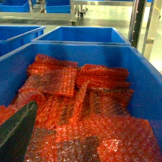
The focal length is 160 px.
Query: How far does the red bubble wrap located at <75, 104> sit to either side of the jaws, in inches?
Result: left 1.3 in
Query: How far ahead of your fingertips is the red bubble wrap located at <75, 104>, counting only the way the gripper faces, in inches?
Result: about 7.1 in
